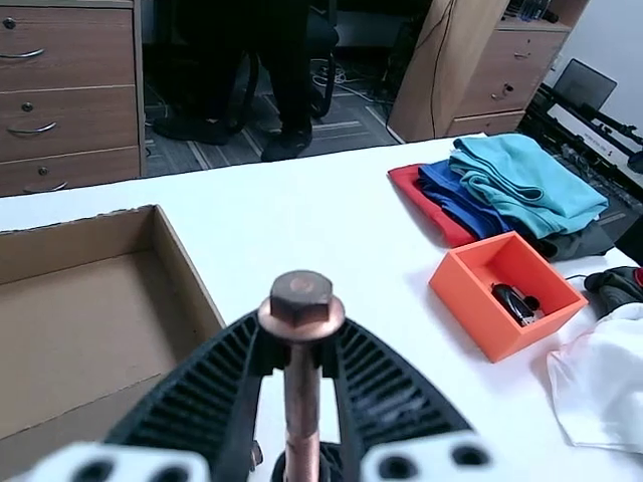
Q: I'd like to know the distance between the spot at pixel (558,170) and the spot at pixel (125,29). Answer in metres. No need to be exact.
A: About 0.90m.
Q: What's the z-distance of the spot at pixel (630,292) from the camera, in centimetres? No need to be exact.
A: About 49cm.
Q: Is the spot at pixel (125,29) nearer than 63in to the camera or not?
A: Yep.
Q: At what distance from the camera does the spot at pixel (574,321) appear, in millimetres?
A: About 486mm.
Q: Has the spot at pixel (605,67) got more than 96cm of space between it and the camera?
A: Yep.
